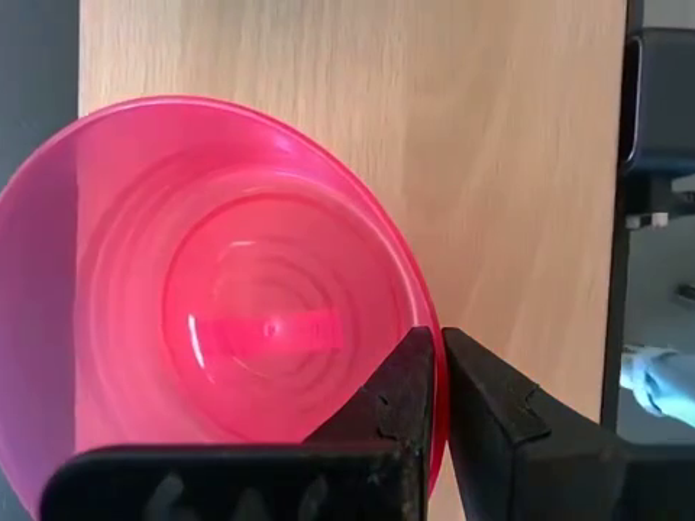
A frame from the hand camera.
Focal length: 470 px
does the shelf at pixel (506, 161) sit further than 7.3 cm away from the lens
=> Yes.
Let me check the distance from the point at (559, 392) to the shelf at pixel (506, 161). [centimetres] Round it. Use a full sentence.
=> The point at (559, 392) and the shelf at pixel (506, 161) are 8 cm apart.
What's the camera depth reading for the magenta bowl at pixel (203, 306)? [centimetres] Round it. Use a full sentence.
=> In camera coordinates, the magenta bowl at pixel (203, 306) has a depth of 15 cm.
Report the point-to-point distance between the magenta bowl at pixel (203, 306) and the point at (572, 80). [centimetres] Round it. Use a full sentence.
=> Measured point to point, the magenta bowl at pixel (203, 306) and the point at (572, 80) are 14 cm apart.
